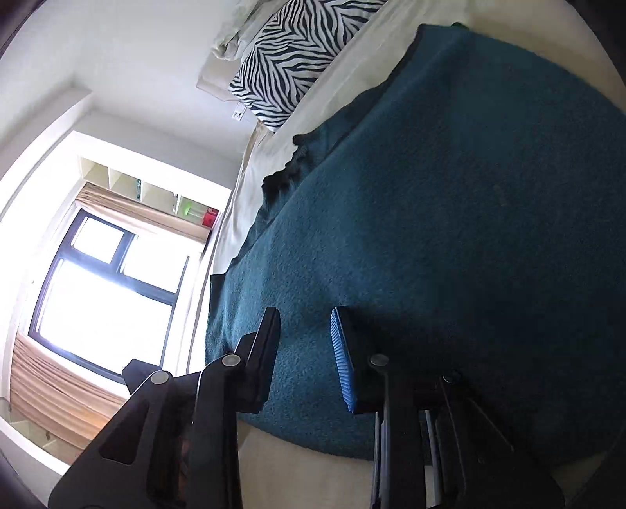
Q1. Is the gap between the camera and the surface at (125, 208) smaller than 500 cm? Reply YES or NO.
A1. YES

